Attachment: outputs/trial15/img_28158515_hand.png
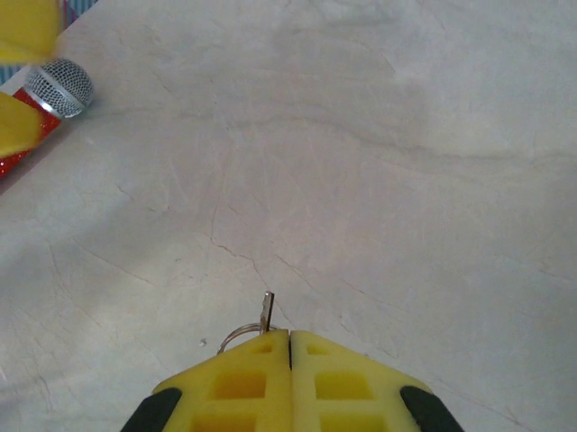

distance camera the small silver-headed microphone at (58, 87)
~11.6 inches
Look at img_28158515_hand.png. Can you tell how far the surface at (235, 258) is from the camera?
~9.5 inches
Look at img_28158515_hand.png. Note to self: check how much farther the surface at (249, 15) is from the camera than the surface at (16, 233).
~1.8 inches
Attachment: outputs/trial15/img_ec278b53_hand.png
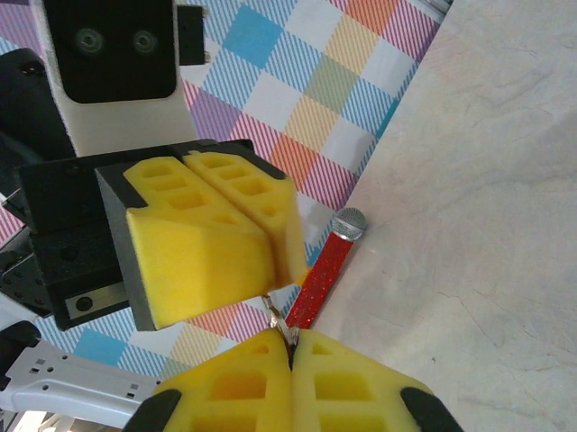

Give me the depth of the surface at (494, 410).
~9.6 inches
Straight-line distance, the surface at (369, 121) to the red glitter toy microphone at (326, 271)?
~13.8 inches
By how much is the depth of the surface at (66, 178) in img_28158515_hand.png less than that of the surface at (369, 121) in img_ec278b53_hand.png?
16.6 inches
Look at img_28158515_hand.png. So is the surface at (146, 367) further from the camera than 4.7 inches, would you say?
yes
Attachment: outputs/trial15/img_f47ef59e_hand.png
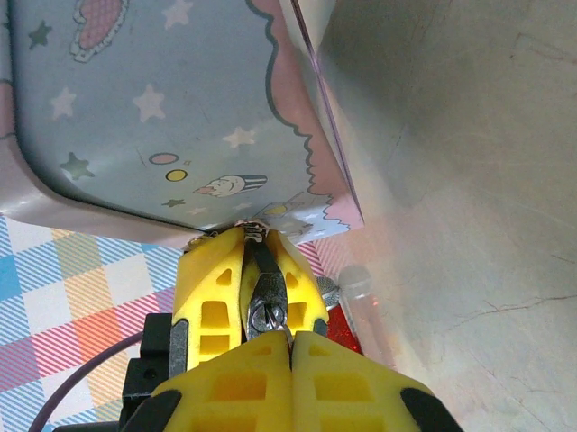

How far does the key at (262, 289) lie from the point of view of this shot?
~4.4 inches
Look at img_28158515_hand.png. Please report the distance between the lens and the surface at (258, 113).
~11.3 inches
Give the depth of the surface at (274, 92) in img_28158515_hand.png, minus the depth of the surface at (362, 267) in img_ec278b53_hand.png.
-8.4 inches
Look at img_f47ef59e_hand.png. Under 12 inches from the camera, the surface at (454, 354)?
yes
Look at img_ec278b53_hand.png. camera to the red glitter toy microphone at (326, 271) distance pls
~21.6 inches
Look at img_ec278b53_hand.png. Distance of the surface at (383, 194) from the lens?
~21.5 inches
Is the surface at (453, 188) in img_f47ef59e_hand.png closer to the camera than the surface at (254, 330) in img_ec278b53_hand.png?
yes
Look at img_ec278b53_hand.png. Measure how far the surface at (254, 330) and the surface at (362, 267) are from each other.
~14.1 inches
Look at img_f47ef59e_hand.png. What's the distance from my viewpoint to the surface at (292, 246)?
~5.5 inches
